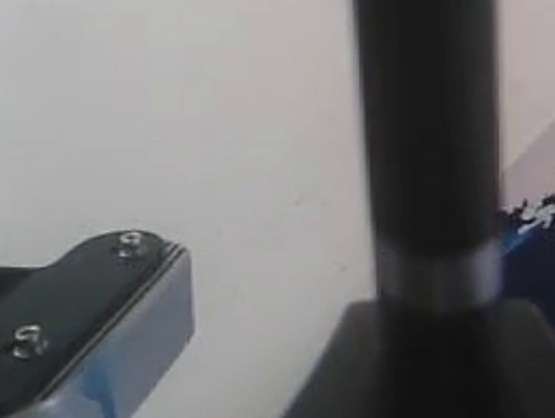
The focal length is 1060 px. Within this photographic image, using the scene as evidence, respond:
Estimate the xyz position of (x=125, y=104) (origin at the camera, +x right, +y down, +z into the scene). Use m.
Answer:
(-0.074, -0.052, 0.534)

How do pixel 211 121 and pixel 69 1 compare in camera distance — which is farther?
pixel 69 1

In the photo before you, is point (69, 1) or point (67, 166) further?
point (69, 1)

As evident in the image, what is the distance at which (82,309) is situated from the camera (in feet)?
0.85

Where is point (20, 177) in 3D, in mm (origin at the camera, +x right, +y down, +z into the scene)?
(-116, -15, 508)

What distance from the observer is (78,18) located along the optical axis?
58.6 centimetres

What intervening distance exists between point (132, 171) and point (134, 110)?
0.138 feet

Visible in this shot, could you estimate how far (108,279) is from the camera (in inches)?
10.69

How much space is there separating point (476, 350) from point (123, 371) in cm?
17.3

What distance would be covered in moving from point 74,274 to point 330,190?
219mm

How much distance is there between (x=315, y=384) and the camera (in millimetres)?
100

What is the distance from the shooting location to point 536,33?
1.756ft

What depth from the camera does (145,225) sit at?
1.571 ft

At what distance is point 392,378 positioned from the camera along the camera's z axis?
99 mm

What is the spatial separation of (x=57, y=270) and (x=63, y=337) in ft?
0.10

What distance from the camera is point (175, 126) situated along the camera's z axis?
51.9cm

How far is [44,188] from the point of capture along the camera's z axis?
50.2 cm

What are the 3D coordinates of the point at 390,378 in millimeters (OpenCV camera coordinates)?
(10, 15, 99)

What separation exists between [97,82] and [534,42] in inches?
8.78

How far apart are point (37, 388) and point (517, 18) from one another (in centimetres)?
38.1
